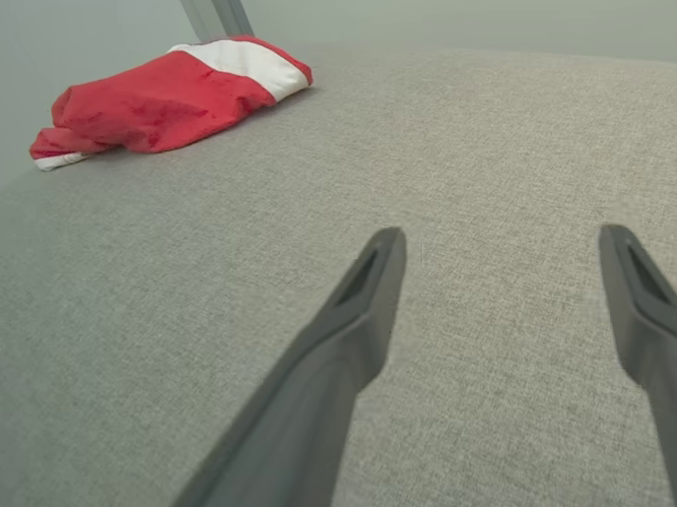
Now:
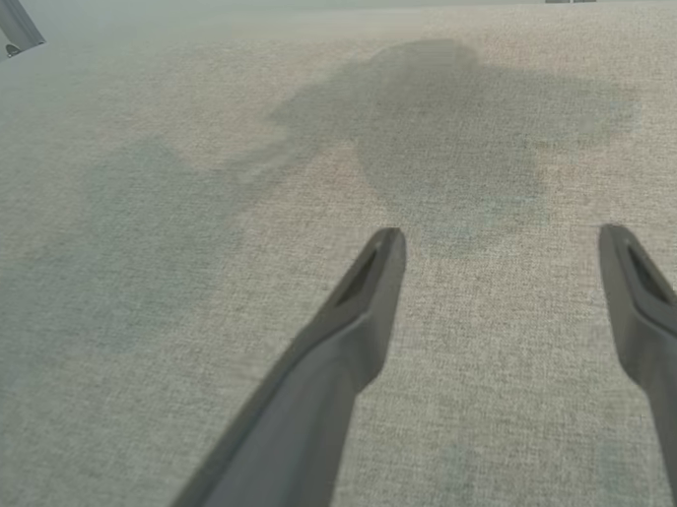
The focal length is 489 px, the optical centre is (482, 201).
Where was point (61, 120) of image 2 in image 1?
[298, 137]
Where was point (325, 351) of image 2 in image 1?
on the gripper
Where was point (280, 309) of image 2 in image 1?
[532, 403]
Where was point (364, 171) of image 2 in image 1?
hidden
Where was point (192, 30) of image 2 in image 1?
[409, 61]
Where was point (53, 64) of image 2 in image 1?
hidden
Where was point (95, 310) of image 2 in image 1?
hidden
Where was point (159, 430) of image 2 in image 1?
out of view
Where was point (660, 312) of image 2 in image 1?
on the gripper
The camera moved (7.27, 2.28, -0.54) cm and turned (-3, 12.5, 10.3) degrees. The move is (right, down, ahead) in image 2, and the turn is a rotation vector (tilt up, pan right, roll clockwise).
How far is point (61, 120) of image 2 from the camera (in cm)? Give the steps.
Match in image 1: (298, 137)
Lens distortion: too large to triangulate
Depth ≈ 33.5 cm
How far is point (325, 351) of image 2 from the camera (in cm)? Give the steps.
Match in image 1: it moves with the camera, so can't triangulate
Depth ≈ 7.6 cm
